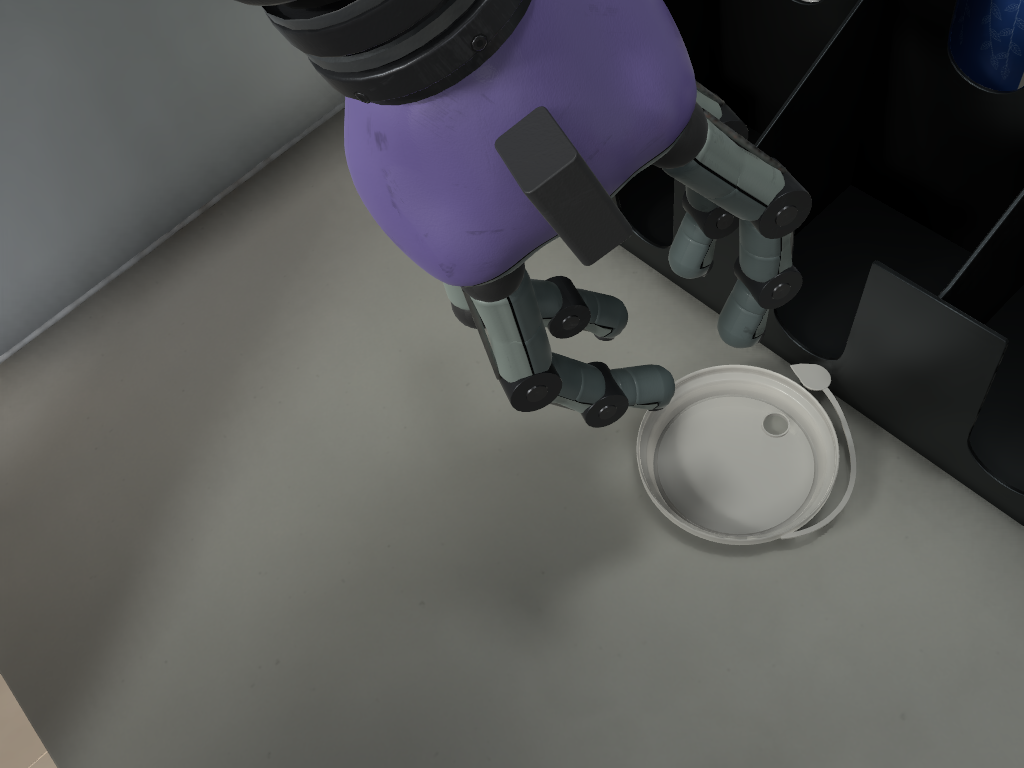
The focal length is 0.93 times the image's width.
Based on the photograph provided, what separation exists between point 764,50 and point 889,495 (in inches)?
9.21

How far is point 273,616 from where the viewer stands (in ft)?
1.49

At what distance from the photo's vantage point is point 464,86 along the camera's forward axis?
0.21m

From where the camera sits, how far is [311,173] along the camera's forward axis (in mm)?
606

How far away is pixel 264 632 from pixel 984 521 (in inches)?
13.04

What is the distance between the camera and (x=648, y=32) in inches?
8.92

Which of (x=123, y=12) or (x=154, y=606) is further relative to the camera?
(x=123, y=12)

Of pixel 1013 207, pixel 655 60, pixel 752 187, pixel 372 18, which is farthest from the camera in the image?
pixel 1013 207

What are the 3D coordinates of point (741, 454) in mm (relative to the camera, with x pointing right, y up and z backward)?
(109, -34, -457)

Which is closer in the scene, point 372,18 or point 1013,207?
point 372,18

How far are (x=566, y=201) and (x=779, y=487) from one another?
0.28 metres

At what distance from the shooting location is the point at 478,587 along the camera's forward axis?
0.45 metres

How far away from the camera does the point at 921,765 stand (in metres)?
0.38

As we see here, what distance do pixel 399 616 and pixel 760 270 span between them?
0.792 ft

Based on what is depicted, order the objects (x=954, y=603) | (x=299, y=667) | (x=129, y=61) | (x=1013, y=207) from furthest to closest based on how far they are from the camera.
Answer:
1. (x=129, y=61)
2. (x=299, y=667)
3. (x=954, y=603)
4. (x=1013, y=207)

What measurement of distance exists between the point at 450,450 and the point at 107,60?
0.900 feet

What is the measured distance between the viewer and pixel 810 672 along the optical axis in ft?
1.32

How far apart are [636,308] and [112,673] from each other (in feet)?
1.04

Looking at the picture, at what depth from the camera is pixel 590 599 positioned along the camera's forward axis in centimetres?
43.4

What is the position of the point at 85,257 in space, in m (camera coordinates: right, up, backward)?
(-0.251, 0.075, -0.565)

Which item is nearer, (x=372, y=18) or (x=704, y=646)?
(x=372, y=18)

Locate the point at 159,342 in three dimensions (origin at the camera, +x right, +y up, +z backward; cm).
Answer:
(-20.3, 2.4, -55.3)

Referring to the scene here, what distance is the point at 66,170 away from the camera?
1.723 ft
